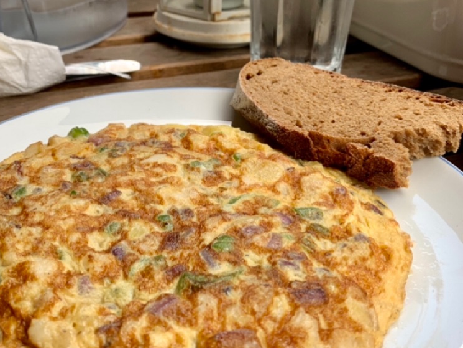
The object referred to as the green pepper piece at (202, 280) is roughly 3.0 centimetres long.
The straight-line distance between the potato omelette at (171, 271) and the green pepper piece at (202, 280) is 1.4 centimetres.
